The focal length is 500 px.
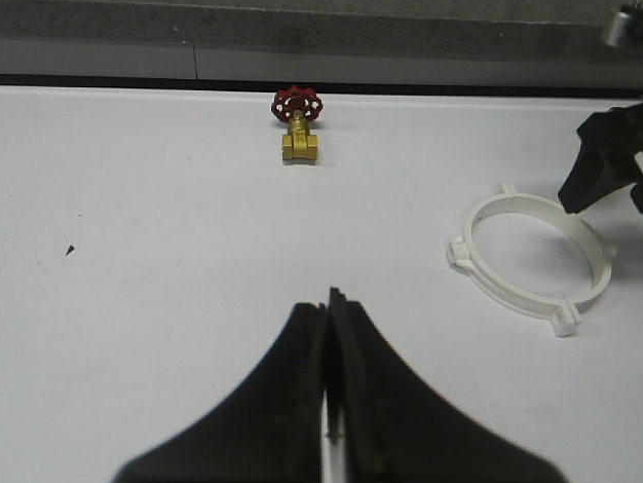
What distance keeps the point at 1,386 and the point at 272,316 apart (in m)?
0.178

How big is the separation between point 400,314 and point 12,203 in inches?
13.19

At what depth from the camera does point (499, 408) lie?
1.127ft

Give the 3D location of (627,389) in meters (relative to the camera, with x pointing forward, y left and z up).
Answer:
(0.358, -0.214, -0.104)

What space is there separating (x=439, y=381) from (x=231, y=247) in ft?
0.630

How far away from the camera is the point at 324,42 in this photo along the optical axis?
53.0 centimetres

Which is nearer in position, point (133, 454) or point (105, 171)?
point (133, 454)

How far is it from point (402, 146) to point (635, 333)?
0.869ft

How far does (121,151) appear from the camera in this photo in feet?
1.588

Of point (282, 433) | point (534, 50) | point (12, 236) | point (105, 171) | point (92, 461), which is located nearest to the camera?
point (282, 433)

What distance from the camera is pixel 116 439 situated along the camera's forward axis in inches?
12.36

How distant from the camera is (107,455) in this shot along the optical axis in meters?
0.308

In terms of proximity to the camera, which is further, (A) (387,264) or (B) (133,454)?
(A) (387,264)

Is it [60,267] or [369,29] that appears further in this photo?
[369,29]

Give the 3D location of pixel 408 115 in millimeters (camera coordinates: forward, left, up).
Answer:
(558, -97, 141)

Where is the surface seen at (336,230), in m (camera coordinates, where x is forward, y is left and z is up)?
(0.439, -0.013, 0.009)

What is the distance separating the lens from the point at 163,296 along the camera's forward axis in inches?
15.03

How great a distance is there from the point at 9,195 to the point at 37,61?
0.177m

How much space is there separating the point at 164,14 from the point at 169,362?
339mm

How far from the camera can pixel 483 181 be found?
0.495 m

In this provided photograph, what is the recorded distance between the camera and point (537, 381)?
358mm

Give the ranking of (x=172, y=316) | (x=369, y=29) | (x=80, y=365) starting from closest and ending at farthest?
1. (x=80, y=365)
2. (x=172, y=316)
3. (x=369, y=29)

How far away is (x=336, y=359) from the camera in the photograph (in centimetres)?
10.8
